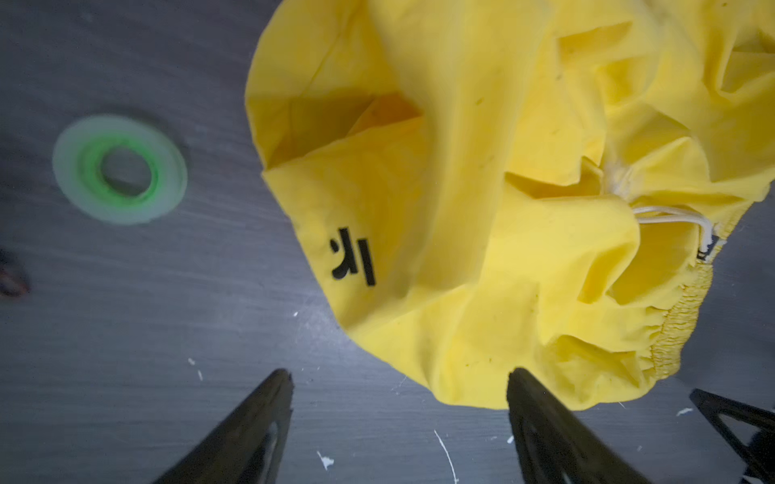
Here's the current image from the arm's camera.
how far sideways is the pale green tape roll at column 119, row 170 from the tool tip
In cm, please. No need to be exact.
My estimate is 15 centimetres to the left.
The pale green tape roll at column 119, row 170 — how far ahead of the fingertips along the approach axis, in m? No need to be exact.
About 0.08 metres.
